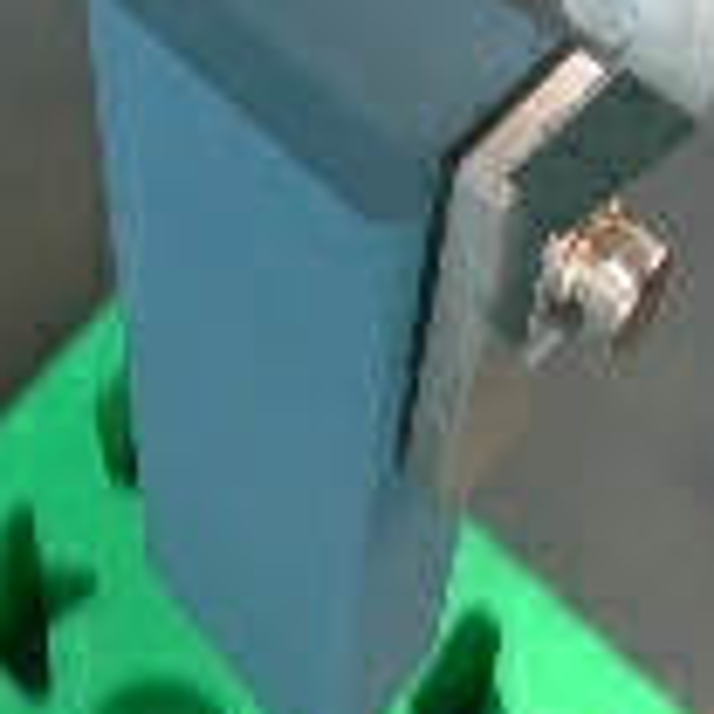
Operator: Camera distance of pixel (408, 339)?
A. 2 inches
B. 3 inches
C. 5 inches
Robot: C
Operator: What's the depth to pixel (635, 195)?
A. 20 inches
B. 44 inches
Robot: A
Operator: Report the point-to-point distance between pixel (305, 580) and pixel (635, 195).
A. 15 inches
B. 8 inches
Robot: A
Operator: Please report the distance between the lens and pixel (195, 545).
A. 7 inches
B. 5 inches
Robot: A
